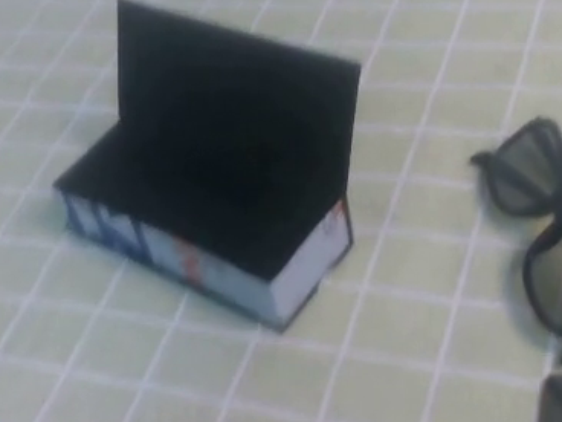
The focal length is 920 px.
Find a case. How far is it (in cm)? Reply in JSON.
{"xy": [222, 158], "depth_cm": 51.5}
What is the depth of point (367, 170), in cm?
53.7
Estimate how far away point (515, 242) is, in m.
0.478
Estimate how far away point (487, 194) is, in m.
0.503
